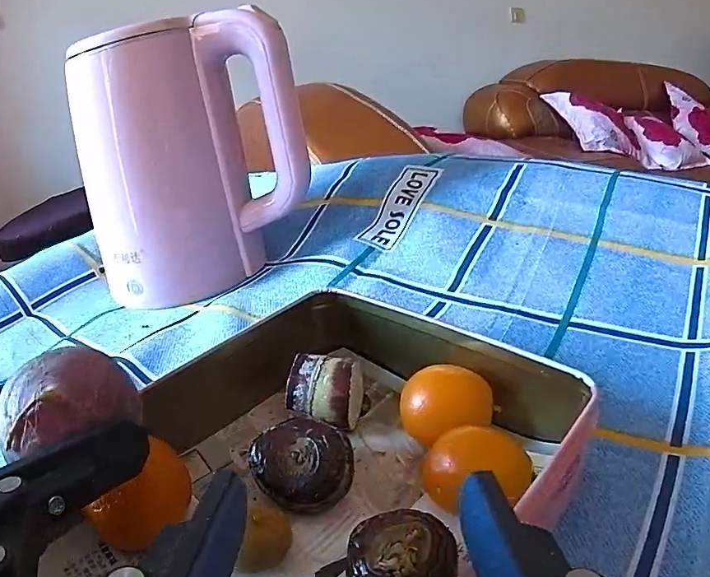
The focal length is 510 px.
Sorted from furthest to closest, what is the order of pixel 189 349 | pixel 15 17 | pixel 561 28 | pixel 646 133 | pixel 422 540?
pixel 561 28, pixel 646 133, pixel 15 17, pixel 189 349, pixel 422 540

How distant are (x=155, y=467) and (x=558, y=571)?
0.15 m

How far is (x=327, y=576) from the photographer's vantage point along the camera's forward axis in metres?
0.15

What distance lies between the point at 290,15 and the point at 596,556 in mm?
2320

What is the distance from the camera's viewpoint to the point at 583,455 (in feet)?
0.52

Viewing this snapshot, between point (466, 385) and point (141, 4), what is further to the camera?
point (141, 4)

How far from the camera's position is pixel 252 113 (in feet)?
4.46

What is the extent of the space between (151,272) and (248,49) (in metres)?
0.17

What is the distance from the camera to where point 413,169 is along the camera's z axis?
0.43 m

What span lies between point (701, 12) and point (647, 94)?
1.32 m

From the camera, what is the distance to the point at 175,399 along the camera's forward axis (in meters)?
0.20

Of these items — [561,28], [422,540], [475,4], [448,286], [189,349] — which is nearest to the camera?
[422,540]

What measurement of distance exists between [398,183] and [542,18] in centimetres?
262.2

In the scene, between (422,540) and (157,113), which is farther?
(157,113)

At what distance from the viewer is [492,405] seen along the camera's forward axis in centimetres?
19.9

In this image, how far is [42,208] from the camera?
1.72m

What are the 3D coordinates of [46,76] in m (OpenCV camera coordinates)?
(-1.297, -0.948, 1.734)

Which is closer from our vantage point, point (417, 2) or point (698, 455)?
point (698, 455)

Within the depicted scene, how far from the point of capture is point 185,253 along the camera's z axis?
35.8 cm

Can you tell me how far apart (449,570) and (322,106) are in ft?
3.99

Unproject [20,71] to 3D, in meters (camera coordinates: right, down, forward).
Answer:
(-1.410, -0.983, 1.674)

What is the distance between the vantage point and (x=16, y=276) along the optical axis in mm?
394

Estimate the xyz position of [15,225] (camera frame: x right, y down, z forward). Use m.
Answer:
(-1.273, -0.275, 1.589)
